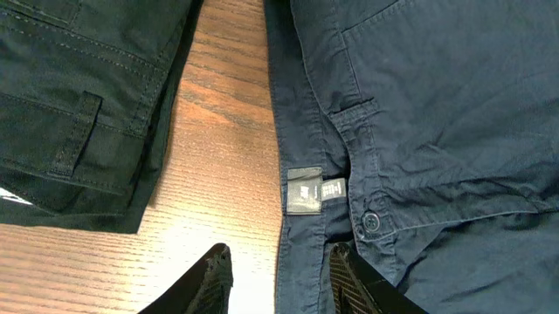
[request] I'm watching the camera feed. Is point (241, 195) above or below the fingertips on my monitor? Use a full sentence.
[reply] In the camera image, point (241, 195) is above the fingertips.
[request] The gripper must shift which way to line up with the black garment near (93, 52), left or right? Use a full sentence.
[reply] Relative to the gripper, the black garment near (93, 52) is on the left.
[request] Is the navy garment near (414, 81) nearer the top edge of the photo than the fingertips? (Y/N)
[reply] Y.
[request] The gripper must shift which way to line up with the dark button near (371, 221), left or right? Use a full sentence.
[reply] Relative to the gripper, the dark button near (371, 221) is on the right.
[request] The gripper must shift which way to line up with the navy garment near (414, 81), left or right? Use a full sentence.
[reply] Relative to the gripper, the navy garment near (414, 81) is on the right.
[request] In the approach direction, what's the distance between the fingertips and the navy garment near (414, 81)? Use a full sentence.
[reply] Looking down the gripper's axis, the fingertips are behind the navy garment near (414, 81) by 19.6 cm.
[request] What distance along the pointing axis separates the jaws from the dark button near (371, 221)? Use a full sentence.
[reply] The gripper's remaining advance to be level with the dark button near (371, 221) is 11.9 cm.
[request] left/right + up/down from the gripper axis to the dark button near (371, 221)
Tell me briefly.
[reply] Go 7.6 cm to the right and 8.1 cm down.
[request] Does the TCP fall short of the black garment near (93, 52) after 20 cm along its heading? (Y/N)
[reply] N
